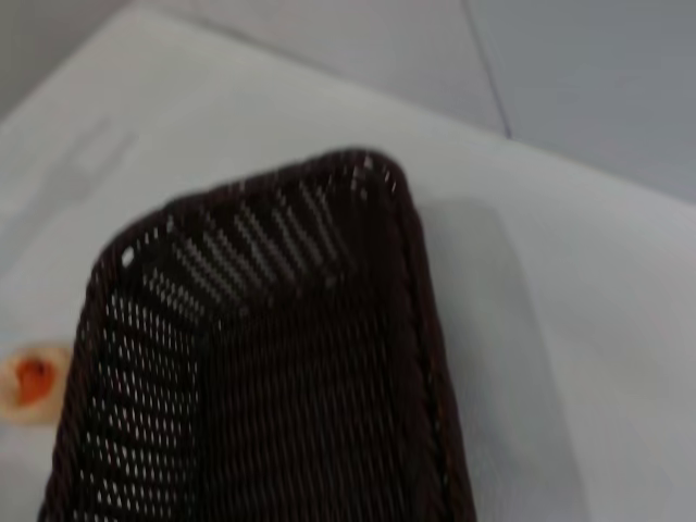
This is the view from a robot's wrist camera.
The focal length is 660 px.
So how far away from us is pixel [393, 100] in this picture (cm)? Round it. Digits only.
53
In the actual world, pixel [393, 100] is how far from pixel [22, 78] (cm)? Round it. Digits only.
54
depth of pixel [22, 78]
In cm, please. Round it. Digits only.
82
